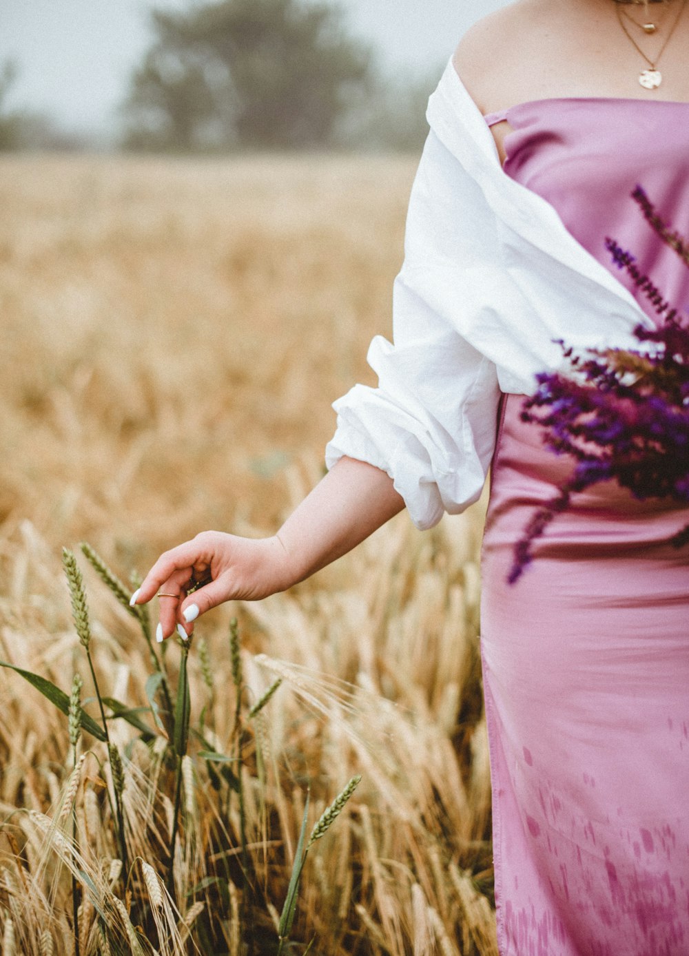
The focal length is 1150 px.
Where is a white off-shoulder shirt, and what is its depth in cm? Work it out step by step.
Pixel: (471, 317)
Opposite edges: (417, 527), (479, 110)
Span in the image = √((479 − 417)² + (527 − 110)²) = 422 px
Actual span ≈ 41.4 cm
Distance = focal length × actual span / span in the image = 1150 × 41.4 / 422 = 112.8 cm
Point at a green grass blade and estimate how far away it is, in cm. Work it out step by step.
Pixel: (293, 881)
Opposite edges: (283, 939), (308, 797)
Span in the image = √((308 − 283)² + (939 − 797)²) = 144 px
Actual span ≈ 14.2 cm
Distance = focal length × actual span / span in the image = 1150 × 14.2 / 144 = 113.4 cm
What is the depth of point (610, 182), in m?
1.027
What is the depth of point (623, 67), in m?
1.054
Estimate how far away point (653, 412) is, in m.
0.806
